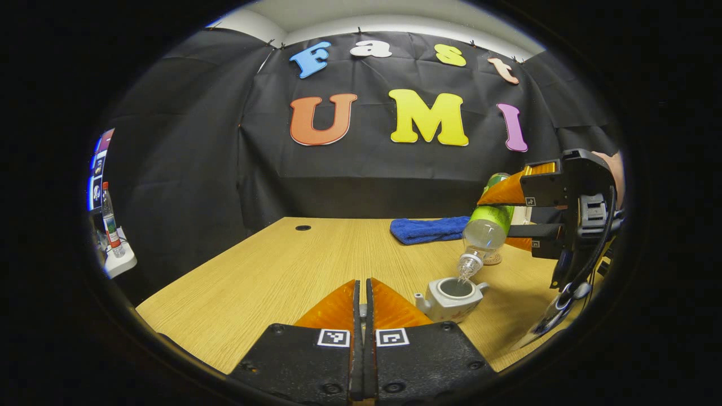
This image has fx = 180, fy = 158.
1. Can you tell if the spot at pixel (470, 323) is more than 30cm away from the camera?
No
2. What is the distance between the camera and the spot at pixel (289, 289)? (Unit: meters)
About 0.241m
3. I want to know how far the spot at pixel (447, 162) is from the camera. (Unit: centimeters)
About 62.5cm
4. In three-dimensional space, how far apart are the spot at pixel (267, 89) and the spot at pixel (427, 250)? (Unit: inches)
About 39.9in
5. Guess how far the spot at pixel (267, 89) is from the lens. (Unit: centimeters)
About 61.3cm
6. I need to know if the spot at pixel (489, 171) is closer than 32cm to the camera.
No
